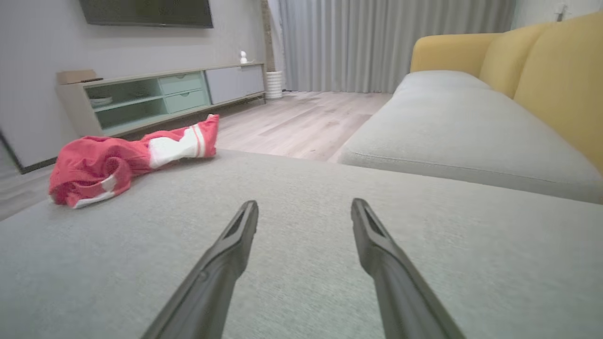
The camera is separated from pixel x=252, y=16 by 305 cm.
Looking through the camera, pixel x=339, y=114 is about 233 cm away.
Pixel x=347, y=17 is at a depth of 316 cm.
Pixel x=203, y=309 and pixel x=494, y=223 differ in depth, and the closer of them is pixel x=203, y=309.
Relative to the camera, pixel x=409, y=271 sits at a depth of 7 cm.
